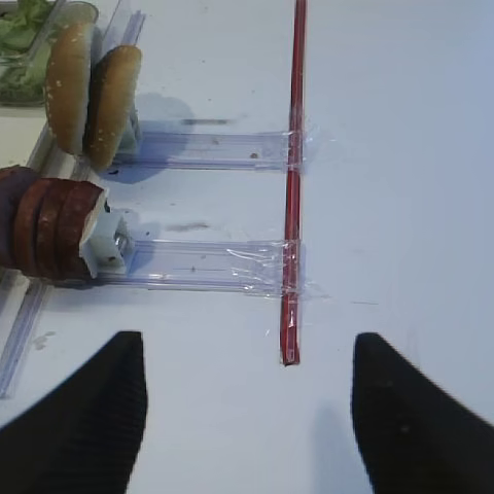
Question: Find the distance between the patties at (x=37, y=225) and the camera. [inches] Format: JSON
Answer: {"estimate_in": 11.6}

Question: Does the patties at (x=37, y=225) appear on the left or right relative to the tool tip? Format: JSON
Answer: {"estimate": "left"}

